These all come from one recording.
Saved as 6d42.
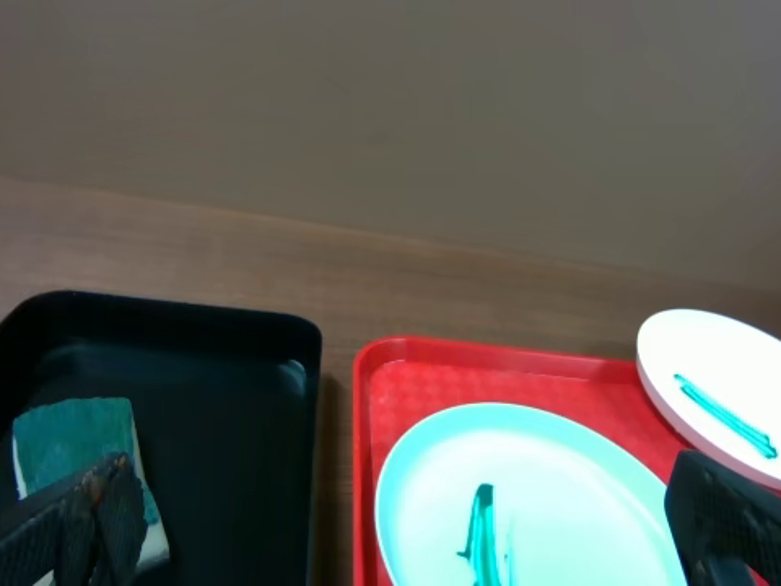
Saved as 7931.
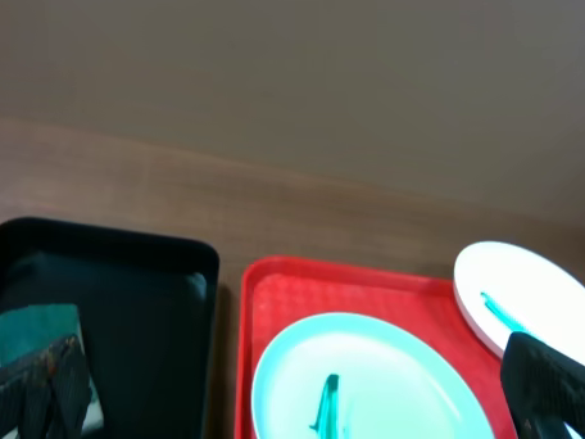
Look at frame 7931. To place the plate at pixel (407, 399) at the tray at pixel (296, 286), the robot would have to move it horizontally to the left in the image.
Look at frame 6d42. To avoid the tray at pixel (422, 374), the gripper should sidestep left.
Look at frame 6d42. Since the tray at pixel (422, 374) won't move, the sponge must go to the right in the image to meet it.
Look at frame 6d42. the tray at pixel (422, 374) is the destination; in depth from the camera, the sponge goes farther
